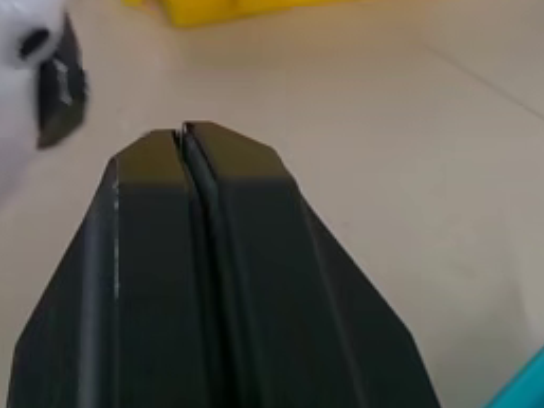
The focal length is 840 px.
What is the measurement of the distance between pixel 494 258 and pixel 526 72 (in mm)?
117

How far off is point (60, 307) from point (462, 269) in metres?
0.246

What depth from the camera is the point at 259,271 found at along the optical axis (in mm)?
67

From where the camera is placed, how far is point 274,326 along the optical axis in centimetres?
6.4

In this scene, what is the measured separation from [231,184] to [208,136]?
21 mm

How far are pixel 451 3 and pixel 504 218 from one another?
0.484ft

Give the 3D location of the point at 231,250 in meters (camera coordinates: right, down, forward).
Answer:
(-0.003, 0.004, 0.069)

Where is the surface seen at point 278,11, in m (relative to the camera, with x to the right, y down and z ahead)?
(0.003, -0.094, 0.406)

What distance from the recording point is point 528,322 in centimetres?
28.8

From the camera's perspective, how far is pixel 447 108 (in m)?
0.364

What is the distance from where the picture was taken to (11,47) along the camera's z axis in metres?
0.097

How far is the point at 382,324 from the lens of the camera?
0.226 ft

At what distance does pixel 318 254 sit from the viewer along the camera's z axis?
0.072 meters

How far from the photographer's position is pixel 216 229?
72 millimetres

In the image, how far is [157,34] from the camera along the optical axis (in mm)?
388

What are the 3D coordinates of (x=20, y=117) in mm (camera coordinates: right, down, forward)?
(-33, -11, 104)
